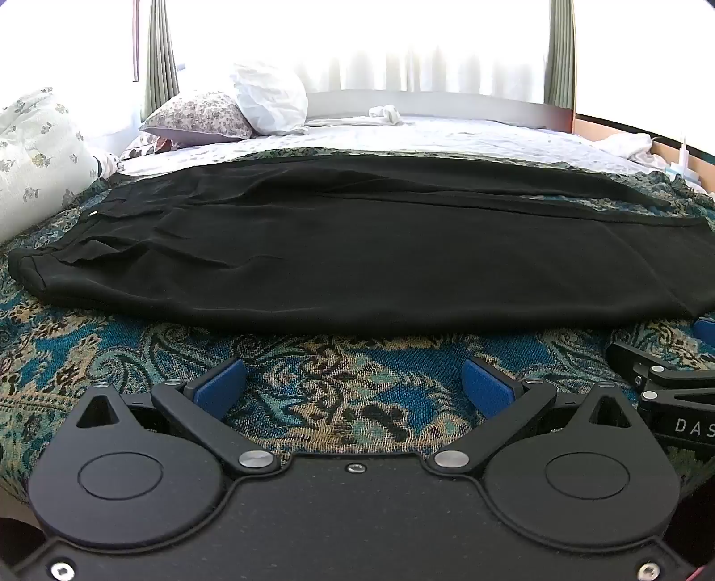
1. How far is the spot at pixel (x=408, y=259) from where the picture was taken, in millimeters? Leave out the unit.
234
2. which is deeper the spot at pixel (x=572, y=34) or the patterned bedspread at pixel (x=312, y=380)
spot at pixel (x=572, y=34)
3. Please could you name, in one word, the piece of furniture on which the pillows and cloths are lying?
Bed
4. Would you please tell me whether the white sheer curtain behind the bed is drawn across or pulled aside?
The white sheer curtain is drawn across.
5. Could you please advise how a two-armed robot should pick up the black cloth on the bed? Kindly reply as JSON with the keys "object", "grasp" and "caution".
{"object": "black cloth", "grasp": "pinch the near edge at two well-separated points and lift slowly", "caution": "avoid catching the fabric underneath"}
